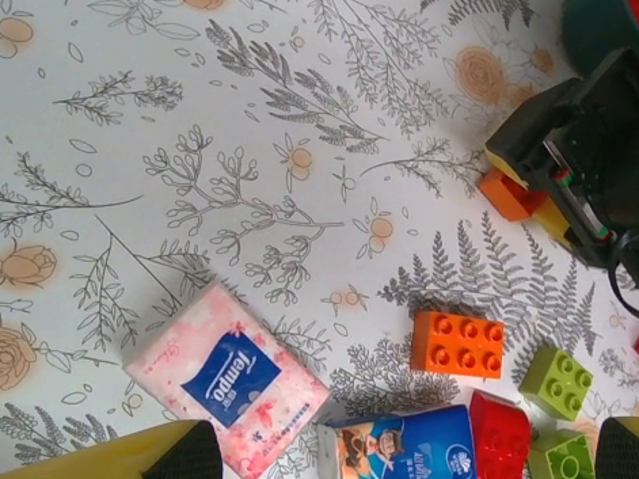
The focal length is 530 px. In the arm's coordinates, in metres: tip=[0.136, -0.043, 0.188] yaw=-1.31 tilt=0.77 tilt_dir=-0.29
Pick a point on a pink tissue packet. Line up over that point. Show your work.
Pink tissue packet: pixel (224, 377)
Where the gripper would land: (248, 389)
Gap right in the image ≈ -0.010 m
Gap up in the image ≈ 0.005 m
Image right, in the arm's axes = (cos(yaw), sin(yaw)) = (cos(-1.31), sin(-1.31)) = (0.258, -0.966)
Image up, in the arm's axes = (-sin(yaw), cos(yaw)) = (0.966, 0.258)
Move = gap right × image right + gap up × image up = -0.010 × (0.258, -0.966) + 0.005 × (0.966, 0.258) = (0.002, 0.011) m
Goal = tip + move = (0.136, -0.043) + (0.002, 0.011) = (0.138, -0.032) m
Length of the move = √(0.002² + 0.011²) = 0.011 m
Lined up already (within 0.02 m)? 0.011 < 0.02, so yes
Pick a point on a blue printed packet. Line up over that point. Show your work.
Blue printed packet: pixel (396, 467)
Where the gripper would land: (248, 389)
Gap right in the image ≈ 0.069 m
Gap up in the image ≈ -0.039 m
Image right, in the arm's axes = (cos(yaw), sin(yaw)) = (cos(-1.31), sin(-1.31)) = (0.258, -0.966)
Image up, in the arm's axes = (-sin(yaw), cos(yaw)) = (0.966, 0.258)
Move = gap right × image right + gap up × image up = 0.069 × (0.258, -0.966) + (-0.039) × (0.966, 0.258) = (-0.020, -0.077) m
Goal = tip + move = (0.136, -0.043) + (-0.020, -0.077) = (0.116, -0.120) m
Length of the move = √((-0.020)² + (-0.077)²) = 0.080 m
Lined up already (within 0.02 m)? 0.080 ≥ 0.02, so no
